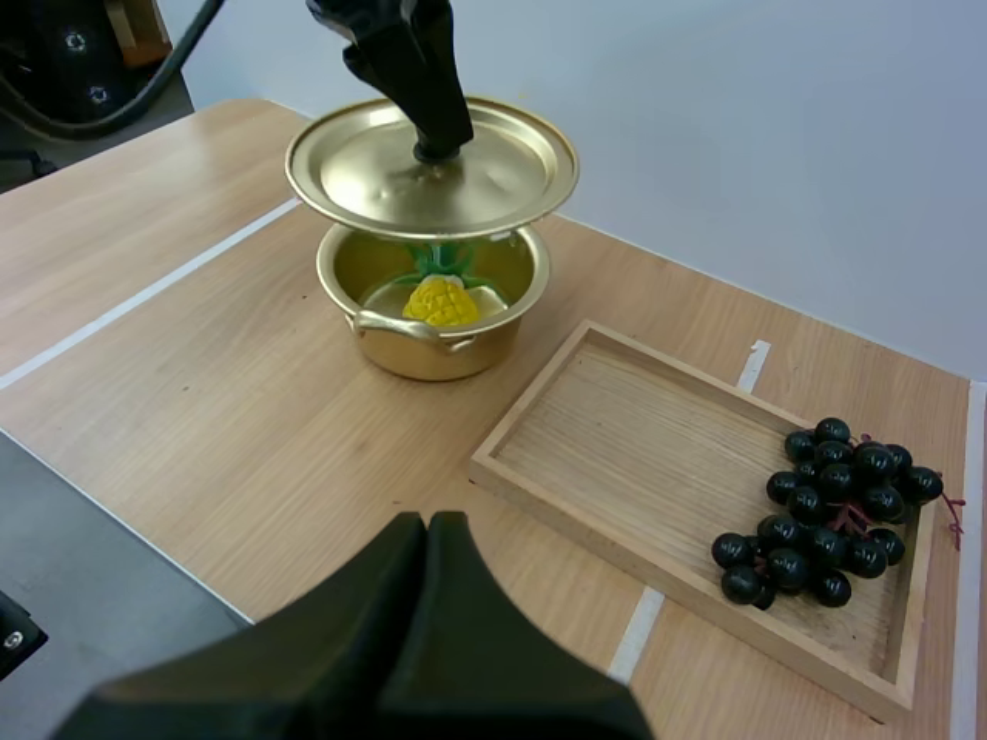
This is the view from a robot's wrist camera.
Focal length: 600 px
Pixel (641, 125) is 0.112 m above the tabletop.
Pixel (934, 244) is 0.097 m above the tabletop.
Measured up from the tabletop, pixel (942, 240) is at 0.102 m.
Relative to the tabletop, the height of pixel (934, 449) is 0.000 m.
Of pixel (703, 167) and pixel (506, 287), pixel (703, 167) is higher.
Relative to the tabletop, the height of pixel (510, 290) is 0.023 m.
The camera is 0.335 m above the tabletop.
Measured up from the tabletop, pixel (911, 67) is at 0.202 m.
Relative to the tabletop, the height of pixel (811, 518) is 0.039 m.
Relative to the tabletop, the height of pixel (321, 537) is 0.000 m.
